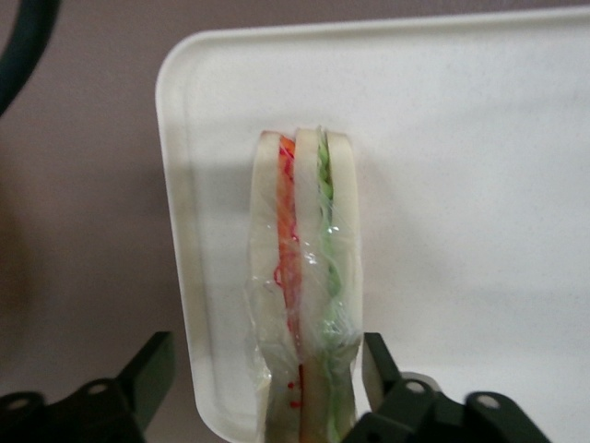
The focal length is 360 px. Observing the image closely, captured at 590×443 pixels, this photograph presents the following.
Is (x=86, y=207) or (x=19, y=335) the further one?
(x=19, y=335)

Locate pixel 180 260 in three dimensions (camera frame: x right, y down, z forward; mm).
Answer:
(-72, 21, 220)

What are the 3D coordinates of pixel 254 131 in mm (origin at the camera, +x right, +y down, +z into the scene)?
(-23, -52, 194)

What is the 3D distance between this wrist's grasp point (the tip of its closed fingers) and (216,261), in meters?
0.08

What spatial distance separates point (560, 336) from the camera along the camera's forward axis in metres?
0.20

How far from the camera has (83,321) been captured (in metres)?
0.26

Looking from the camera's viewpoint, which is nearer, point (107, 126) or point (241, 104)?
point (241, 104)

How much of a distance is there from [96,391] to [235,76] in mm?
154

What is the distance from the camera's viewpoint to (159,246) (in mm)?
231

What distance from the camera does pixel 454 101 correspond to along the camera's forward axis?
6.82 inches

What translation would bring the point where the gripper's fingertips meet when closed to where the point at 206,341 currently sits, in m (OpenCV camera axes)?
(-0.049, 0.026, 0.079)

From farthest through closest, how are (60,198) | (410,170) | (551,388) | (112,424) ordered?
(60,198)
(551,388)
(410,170)
(112,424)

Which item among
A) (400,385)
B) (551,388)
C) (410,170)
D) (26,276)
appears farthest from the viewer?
(26,276)

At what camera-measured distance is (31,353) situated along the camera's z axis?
0.28 meters

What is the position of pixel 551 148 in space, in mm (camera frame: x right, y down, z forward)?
(123, -38, 172)

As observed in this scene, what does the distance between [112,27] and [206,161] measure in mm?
88

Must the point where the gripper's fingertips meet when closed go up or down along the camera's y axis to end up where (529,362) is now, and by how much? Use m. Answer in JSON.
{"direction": "down", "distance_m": 0.027}

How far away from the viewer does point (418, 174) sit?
0.612 ft

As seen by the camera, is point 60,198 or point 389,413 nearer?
point 389,413

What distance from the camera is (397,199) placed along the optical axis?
0.19 metres

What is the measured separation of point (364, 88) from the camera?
0.18 metres

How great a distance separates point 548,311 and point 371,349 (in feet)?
0.42

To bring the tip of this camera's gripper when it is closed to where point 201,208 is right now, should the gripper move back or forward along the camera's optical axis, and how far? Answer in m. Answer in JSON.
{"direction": "forward", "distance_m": 0.051}

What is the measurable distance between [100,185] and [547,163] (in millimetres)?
254

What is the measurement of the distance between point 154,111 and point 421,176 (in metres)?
0.15

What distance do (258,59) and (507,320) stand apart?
7.79 inches

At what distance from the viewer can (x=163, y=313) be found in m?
0.25
